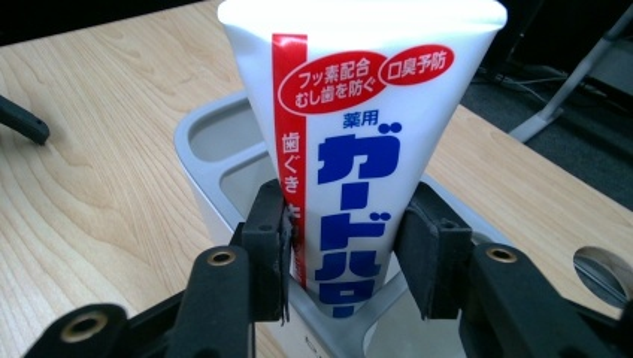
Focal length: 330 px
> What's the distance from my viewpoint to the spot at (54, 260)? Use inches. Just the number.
8.4
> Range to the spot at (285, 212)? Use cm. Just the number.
8.3
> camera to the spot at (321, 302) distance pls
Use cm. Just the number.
9.5
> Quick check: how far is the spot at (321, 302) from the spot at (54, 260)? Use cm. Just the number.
21.1
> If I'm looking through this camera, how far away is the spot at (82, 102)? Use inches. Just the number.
12.2
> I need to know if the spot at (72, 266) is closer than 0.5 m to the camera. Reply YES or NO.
YES.
